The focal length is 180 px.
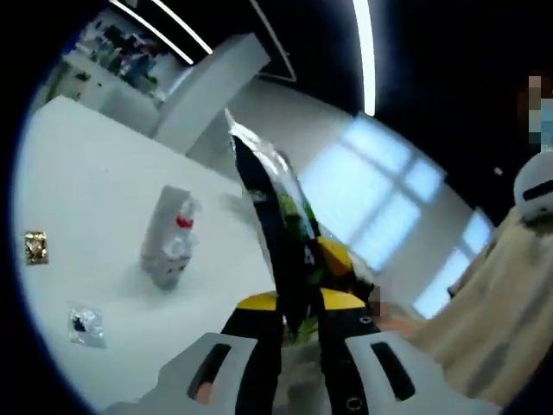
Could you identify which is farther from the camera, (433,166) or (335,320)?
(433,166)

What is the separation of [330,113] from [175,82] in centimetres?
417.3

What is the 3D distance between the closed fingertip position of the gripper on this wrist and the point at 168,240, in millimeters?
245

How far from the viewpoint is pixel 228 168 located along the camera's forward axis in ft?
9.27

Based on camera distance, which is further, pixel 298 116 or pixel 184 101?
pixel 298 116

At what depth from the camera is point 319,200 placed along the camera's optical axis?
241.5cm

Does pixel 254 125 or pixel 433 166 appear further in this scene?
pixel 254 125

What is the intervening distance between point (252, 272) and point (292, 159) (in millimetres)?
2242

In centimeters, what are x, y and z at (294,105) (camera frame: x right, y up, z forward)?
(0.2, 181.1, 273.8)

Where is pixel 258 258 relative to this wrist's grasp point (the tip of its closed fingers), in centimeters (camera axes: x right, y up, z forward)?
(-13.8, -13.3, 58.5)

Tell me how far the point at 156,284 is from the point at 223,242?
350 mm

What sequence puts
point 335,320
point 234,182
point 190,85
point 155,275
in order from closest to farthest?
point 335,320 → point 155,275 → point 234,182 → point 190,85

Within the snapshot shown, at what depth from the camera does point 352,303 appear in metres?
0.09

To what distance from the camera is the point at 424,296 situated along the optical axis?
1.79m

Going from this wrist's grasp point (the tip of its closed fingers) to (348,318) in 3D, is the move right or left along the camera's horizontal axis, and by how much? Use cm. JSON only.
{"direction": "right", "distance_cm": 2.8}

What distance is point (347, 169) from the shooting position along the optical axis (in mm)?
2358

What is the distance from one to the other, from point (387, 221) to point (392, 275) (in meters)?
0.69

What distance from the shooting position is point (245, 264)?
0.60 meters

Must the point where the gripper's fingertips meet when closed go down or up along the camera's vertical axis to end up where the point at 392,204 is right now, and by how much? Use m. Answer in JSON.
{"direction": "up", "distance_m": 0.160}

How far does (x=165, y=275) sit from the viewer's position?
257 mm

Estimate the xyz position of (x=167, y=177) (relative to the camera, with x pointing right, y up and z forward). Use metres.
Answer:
(-0.549, 0.153, 0.646)

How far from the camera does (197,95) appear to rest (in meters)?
1.97

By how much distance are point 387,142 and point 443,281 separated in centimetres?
210.8

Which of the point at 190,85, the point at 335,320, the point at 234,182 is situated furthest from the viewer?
the point at 190,85

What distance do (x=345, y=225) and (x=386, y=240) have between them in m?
0.58

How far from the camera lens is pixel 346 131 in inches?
95.78

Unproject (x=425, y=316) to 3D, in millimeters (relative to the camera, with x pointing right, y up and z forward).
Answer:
(1793, -1404, 1724)
